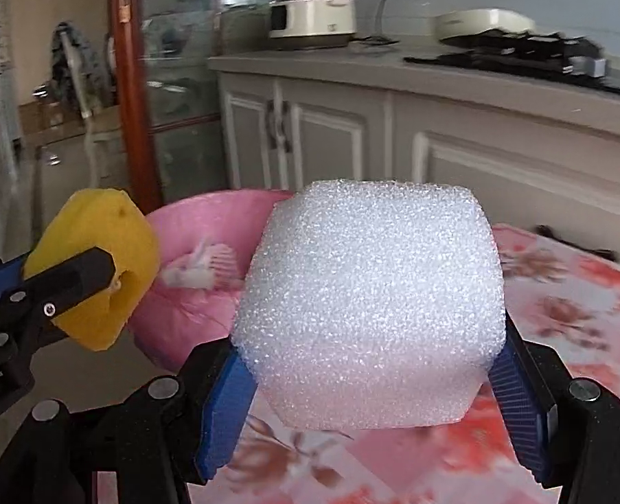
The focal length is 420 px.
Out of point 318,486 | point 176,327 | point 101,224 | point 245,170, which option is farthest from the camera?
point 245,170

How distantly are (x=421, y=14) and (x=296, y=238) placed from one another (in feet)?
4.48

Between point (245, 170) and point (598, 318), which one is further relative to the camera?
point (245, 170)

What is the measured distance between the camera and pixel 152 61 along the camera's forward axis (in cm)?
127.0

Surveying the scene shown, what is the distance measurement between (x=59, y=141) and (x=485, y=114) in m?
4.78

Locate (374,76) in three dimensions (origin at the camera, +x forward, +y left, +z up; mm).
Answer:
(679, -106, 301)

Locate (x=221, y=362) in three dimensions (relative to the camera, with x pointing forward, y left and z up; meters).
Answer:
(0.094, 0.021, -0.025)

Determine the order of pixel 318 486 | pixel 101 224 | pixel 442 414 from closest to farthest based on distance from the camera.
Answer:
pixel 442 414, pixel 101 224, pixel 318 486

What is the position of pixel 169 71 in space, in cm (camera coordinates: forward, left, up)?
(132.4, 50.9, 60.4)

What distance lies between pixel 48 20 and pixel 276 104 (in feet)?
16.14

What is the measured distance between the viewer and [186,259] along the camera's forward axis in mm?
514

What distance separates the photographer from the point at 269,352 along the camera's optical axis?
0.313 ft

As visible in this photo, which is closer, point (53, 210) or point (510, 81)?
point (510, 81)

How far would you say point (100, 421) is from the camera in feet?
0.26

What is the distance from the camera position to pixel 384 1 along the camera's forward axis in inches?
50.71

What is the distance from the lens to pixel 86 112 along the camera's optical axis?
2246mm

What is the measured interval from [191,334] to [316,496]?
0.17m

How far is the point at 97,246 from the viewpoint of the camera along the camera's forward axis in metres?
0.16

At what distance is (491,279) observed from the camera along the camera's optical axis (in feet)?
0.31

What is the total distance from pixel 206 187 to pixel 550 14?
51.95 inches

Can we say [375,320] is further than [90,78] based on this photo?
No

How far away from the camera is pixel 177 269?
0.49 meters

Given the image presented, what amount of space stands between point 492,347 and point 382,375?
0.03 m
